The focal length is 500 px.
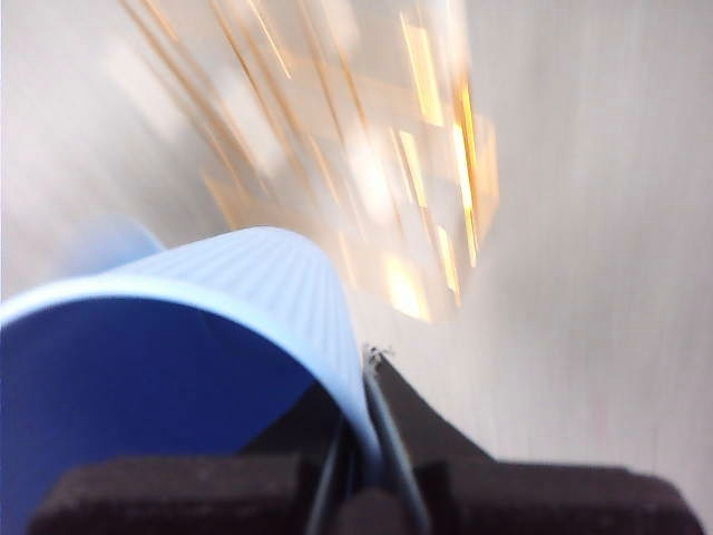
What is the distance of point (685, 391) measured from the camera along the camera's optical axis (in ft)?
1.11

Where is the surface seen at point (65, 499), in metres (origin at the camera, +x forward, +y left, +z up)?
(0.052, 0.031, -0.024)

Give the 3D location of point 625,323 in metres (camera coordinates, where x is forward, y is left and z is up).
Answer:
(0.360, -0.186, -0.041)

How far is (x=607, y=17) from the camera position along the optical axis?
43.1 cm

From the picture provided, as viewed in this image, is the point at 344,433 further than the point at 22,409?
No

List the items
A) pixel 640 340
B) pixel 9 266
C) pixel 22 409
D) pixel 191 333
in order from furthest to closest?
1. pixel 9 266
2. pixel 640 340
3. pixel 191 333
4. pixel 22 409

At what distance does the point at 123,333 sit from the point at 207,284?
0.06 metres

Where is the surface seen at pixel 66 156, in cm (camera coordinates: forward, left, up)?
(51.9, 30.8, 11.2)

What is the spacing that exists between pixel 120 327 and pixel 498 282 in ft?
0.96

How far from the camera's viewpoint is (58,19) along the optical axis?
1.877 feet

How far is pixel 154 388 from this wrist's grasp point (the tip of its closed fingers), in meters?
0.08

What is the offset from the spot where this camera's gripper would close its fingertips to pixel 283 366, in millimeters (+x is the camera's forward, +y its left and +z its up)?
(75, 33, -10)

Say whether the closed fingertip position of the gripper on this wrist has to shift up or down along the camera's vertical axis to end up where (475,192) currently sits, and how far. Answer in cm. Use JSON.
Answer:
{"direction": "up", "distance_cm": 9.0}

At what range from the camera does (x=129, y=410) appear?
5.90 inches

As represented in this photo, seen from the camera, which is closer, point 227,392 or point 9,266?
point 227,392

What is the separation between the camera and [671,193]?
0.38 metres

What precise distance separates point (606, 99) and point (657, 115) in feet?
0.13

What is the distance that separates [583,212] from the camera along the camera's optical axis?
392 millimetres

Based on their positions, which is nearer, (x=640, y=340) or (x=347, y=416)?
(x=347, y=416)

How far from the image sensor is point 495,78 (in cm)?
44.2

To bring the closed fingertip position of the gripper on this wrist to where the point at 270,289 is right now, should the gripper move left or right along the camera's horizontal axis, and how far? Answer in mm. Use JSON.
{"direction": "left", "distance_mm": 29}

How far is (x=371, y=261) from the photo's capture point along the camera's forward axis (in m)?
0.42

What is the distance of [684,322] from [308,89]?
369 millimetres

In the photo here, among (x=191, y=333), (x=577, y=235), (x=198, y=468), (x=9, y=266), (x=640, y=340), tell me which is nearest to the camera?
(x=198, y=468)

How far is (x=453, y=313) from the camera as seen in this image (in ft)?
1.27

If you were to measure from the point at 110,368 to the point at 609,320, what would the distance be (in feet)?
1.08

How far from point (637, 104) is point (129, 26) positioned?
0.51 meters
